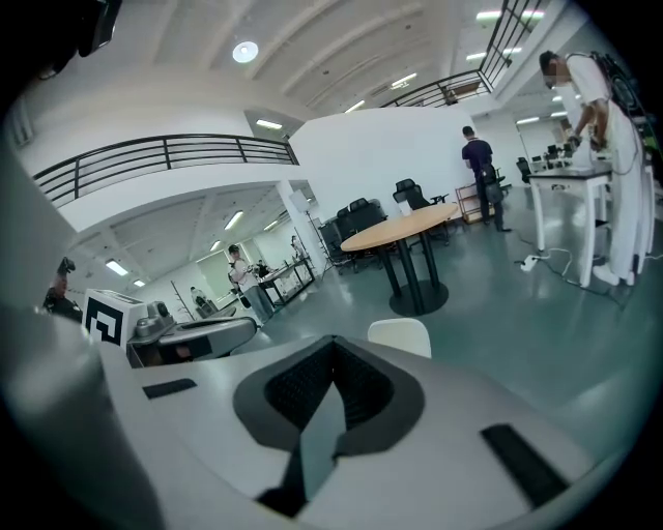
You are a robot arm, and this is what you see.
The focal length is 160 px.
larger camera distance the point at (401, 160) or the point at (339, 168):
the point at (339, 168)
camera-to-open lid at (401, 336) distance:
42 centimetres
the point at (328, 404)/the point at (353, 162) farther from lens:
the point at (353, 162)
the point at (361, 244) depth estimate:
95 centimetres
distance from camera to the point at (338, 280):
274 centimetres
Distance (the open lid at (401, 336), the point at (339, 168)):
363 centimetres
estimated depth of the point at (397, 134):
238 centimetres
